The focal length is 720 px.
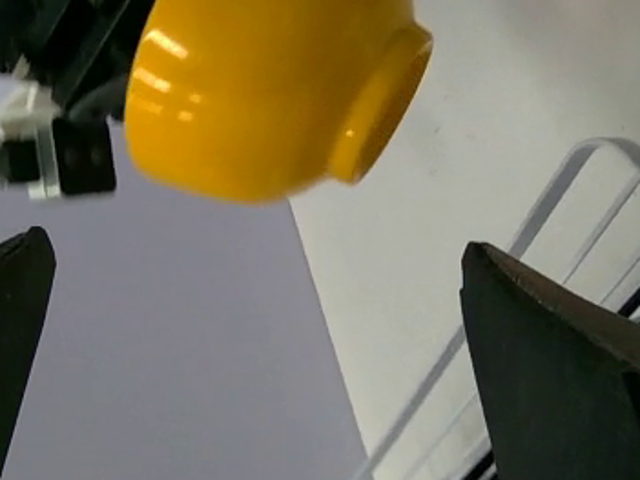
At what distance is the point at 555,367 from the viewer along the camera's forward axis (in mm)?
103

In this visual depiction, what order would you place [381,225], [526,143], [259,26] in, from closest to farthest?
[259,26] < [526,143] < [381,225]

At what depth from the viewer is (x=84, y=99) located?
0.296m

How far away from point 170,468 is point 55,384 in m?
0.142

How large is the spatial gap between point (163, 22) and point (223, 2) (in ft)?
0.055

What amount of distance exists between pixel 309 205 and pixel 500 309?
0.751 metres

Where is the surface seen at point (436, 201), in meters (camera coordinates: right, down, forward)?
(0.099, -0.034, 0.617)

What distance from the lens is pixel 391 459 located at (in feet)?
2.401

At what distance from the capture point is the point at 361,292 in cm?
76.3

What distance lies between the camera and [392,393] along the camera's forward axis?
2.359 ft

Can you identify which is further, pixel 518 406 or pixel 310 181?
pixel 310 181

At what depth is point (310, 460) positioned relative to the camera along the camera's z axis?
2.510 ft

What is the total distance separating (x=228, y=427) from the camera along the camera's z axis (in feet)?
2.476

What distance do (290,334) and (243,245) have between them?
0.126m

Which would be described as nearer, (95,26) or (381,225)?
(95,26)

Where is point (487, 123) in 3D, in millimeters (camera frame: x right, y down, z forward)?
(127, -90, 545)

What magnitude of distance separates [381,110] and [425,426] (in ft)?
1.679

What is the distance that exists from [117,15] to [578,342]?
0.241m

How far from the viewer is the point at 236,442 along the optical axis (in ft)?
2.457

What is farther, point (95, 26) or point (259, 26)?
point (95, 26)

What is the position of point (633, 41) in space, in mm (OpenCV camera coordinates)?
(183, -116, 415)

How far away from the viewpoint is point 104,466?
693 mm

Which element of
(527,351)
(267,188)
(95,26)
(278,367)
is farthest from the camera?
(278,367)
